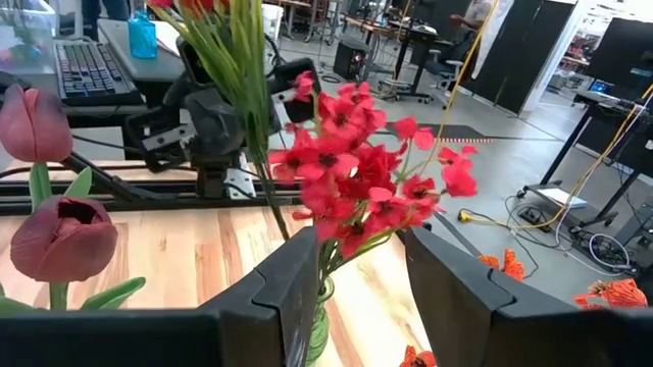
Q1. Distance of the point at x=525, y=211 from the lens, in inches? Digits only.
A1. 110.8

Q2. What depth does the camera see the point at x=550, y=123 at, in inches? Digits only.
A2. 202.4

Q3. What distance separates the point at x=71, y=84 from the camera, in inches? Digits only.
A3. 29.6

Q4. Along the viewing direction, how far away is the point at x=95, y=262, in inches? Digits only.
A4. 5.2

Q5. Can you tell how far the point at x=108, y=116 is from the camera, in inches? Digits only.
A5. 29.8

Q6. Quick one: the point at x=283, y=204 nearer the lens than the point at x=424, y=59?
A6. yes

